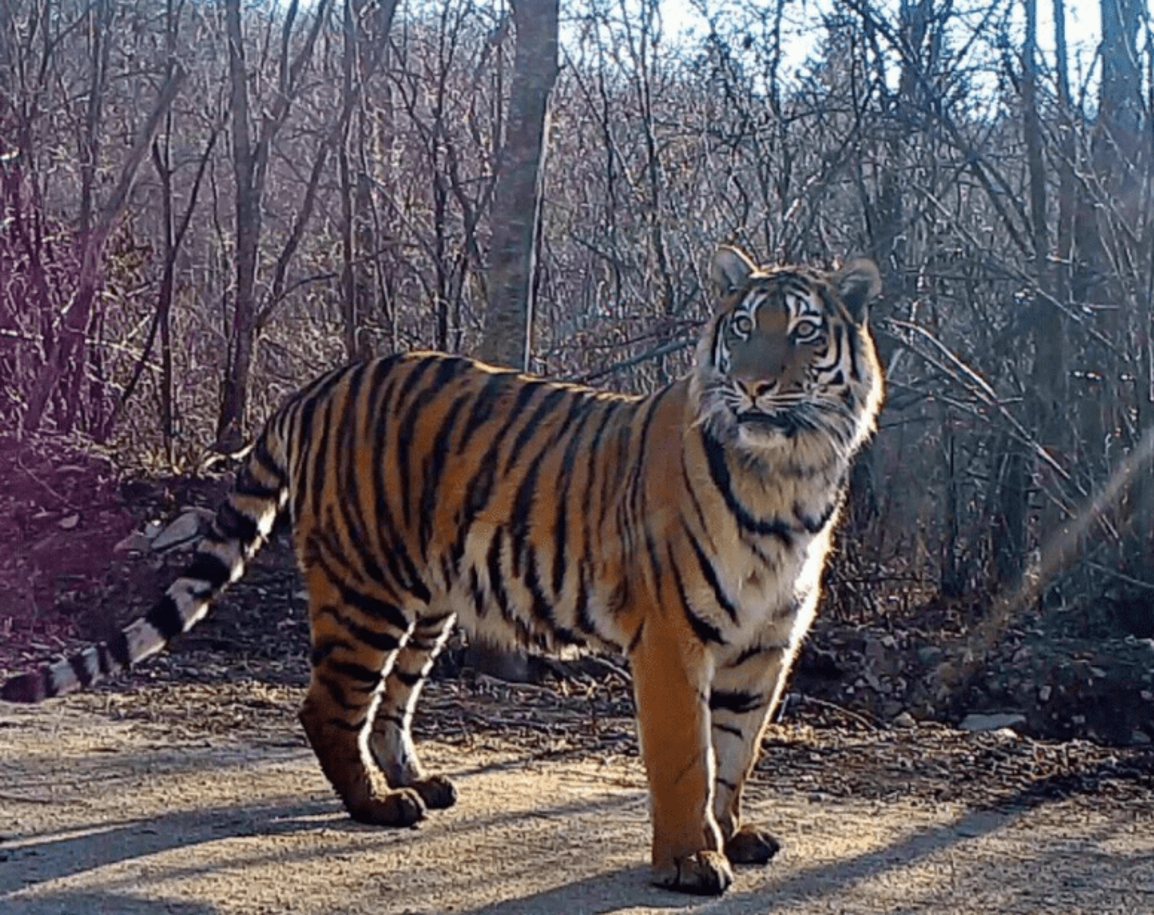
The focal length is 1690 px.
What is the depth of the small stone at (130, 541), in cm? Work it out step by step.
Endpoints: (114, 545), (150, 544)
True size ≈ 23.8 cm
Size in the image = sqrt((150 - 114)^2 + (545 - 544)^2) = 36 px
Distance = focal length * true size / size in the image = 1690 * 23.8 / 36 = 1117.3 cm
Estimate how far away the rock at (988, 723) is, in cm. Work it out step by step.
Endpoints: (959, 723), (1026, 721)
True size ≈ 32.6 cm
Size in the image = sqrt((1026 - 959)^2 + (723 - 721)^2) = 67 px
Distance = focal length * true size / size in the image = 1690 * 32.6 / 67 = 822.3 cm
